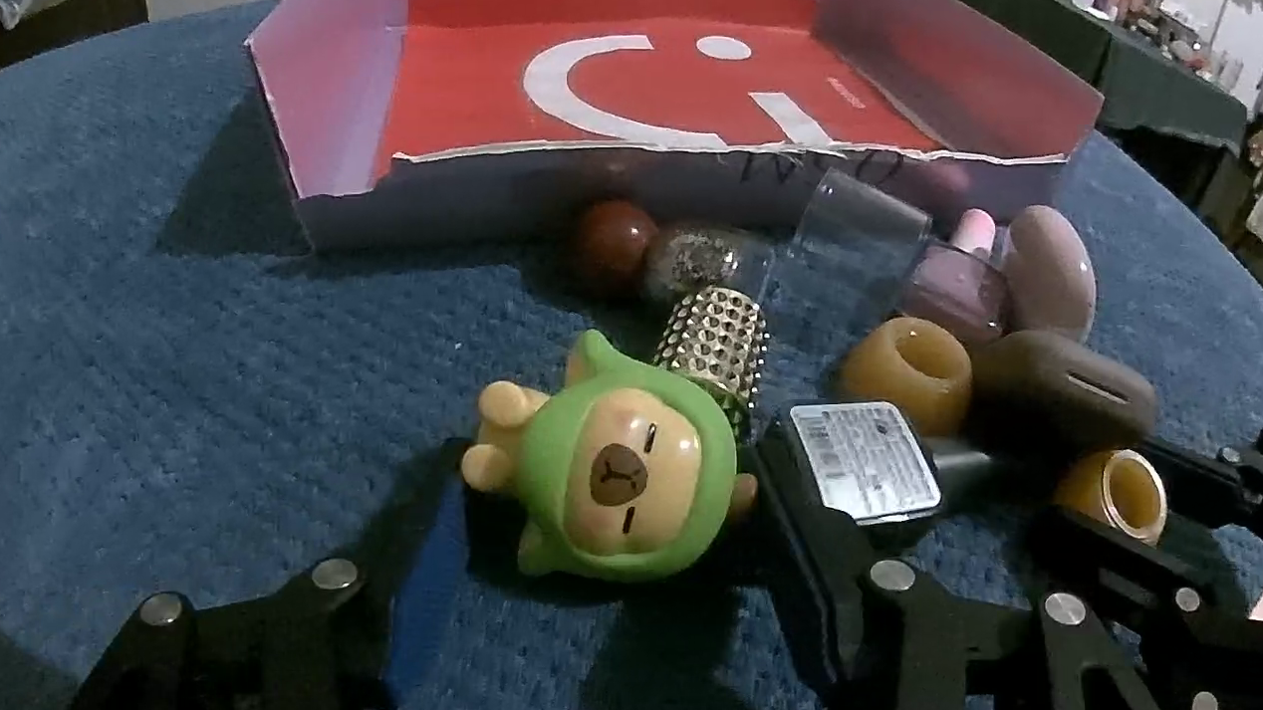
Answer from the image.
**Question:** If we cropped this photo down to only its left half, would the part of the blue cloth at (129, 392) still be in it?
**Answer:** yes

**Question:** Suppose a leash fixed at the camera lets a toy go as far as the green toy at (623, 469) at most. Could the toy get to the red ball?
**Answer:** no

**Question:** If a horizontal line sweeps down the photo from its top edge, which would it touch first, the red ball or the green toy?
**Answer:** the red ball

**Question:** In a top-to-bottom list of what's in the photo, would the green toy be placed ahead of the red ball?
**Answer:** no

